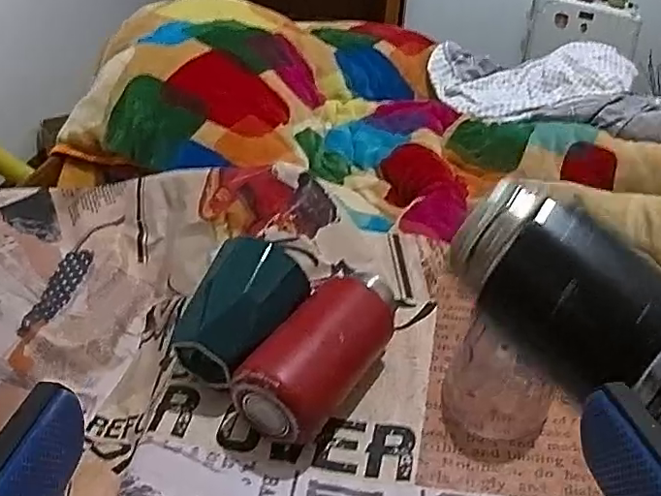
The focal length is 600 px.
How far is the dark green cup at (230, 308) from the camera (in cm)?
39.9
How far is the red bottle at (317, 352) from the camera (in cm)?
36.5
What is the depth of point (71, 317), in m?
0.57
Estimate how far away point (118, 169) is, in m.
0.82
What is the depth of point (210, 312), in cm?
36.8
